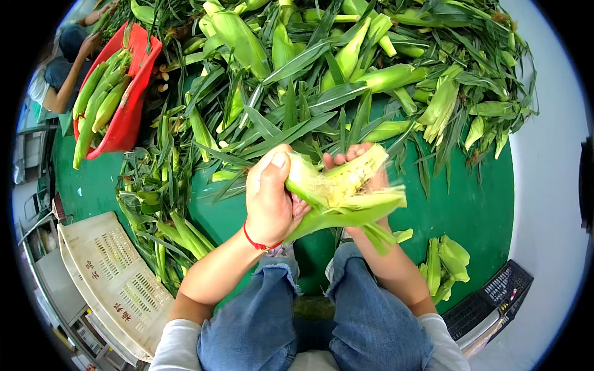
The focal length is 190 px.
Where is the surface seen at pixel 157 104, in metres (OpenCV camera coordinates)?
(-0.456, -0.253, 0.425)

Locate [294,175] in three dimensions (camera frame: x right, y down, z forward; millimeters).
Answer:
(-8, -9, 169)

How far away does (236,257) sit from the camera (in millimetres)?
213

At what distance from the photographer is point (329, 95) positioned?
37.2cm

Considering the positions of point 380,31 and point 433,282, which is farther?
point 433,282

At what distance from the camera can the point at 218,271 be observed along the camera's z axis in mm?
221

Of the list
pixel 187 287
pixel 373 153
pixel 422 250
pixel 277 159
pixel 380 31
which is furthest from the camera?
pixel 422 250

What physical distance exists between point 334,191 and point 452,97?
1.469ft

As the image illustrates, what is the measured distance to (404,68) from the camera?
1.124ft

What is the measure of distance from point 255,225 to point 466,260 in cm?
82.9

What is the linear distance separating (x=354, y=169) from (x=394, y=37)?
420 millimetres

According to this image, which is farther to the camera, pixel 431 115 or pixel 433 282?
pixel 433 282

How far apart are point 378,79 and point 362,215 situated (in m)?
0.346

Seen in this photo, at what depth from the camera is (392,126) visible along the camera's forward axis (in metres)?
0.444

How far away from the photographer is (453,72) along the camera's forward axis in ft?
1.034

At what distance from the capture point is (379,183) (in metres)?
0.212

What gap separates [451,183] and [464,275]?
370mm

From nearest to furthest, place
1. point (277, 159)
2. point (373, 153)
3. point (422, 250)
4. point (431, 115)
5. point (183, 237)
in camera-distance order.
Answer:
point (277, 159)
point (373, 153)
point (431, 115)
point (183, 237)
point (422, 250)

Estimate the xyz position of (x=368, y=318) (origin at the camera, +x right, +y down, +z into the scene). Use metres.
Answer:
(0.087, 0.176, 0.198)

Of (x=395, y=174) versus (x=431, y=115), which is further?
(x=395, y=174)

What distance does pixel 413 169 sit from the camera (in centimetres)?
50.4

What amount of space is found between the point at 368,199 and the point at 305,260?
444 millimetres

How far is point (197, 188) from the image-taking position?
529 millimetres
